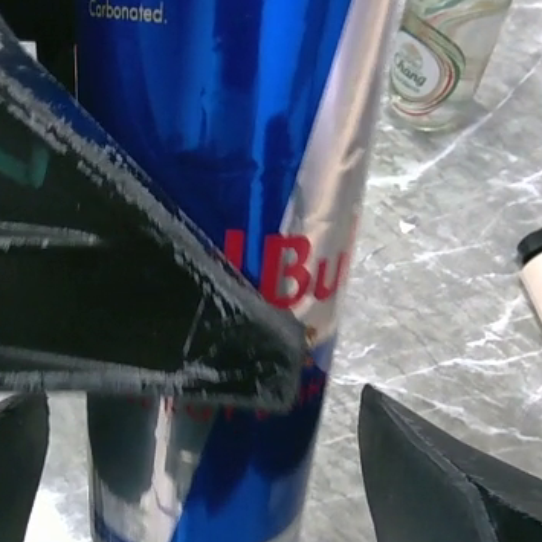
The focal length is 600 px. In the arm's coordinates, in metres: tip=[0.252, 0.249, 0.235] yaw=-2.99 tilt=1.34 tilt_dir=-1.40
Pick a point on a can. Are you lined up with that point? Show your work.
Can: at (231, 77)
Going straight down, the gripper lands at: (198, 404)
Error right in the image ≈ 0.014 m
Error up in the image ≈ 0.020 m
Image right, in the arm's axes = (cos(yaw), sin(yaw)) = (cos(-2.99), sin(-2.99)) = (-0.989, -0.151)
Image up, in the arm's axes = (-sin(yaw), cos(yaw)) = (0.151, -0.989)
Move = error right × image right + error up × image up = 0.014 × (-0.989, -0.151) + 0.020 × (0.151, -0.989) = (-0.011, -0.022) m
Target = tip + move = (0.252, 0.249) + (-0.011, -0.022) = (0.241, 0.227) m
Distance to move = √((-0.011)² + (-0.022)²) = 0.025 m
Lined up (within 0.02 m)? 0.025 ≥ 0.02, so no
